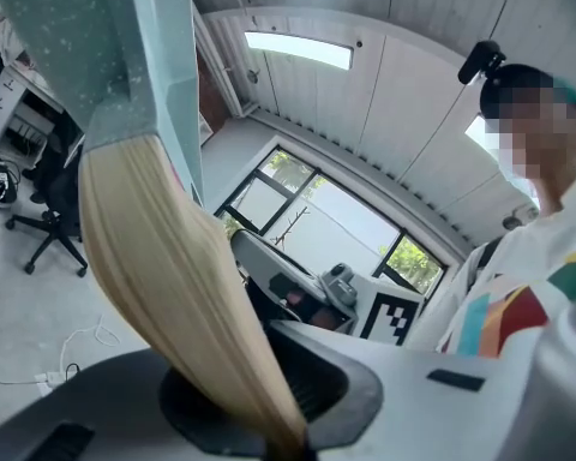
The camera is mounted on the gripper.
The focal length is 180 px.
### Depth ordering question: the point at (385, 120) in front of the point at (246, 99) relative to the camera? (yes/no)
Yes.

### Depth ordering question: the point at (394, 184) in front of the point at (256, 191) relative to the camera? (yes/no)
Yes.

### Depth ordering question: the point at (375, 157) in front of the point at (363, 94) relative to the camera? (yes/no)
No.

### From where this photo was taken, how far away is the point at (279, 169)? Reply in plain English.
Close to 324 cm.

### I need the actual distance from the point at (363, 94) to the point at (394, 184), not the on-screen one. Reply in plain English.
Roughly 139 cm.

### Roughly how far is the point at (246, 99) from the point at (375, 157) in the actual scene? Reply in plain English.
Looks like 266 cm.

